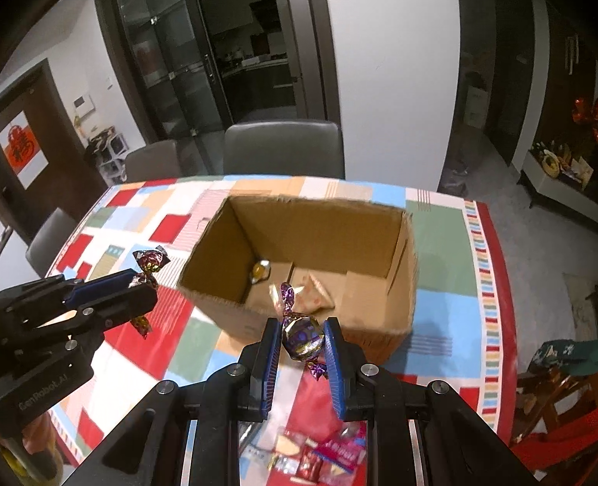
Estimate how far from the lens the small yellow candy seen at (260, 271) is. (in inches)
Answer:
approximately 15.1 inches
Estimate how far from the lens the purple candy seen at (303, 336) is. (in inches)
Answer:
approximately 4.3 inches
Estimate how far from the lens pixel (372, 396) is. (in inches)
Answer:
approximately 2.5 inches
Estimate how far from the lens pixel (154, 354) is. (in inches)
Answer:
approximately 12.9 inches
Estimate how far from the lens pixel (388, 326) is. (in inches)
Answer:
approximately 10.8 inches
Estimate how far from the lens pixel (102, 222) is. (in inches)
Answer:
approximately 26.3 inches
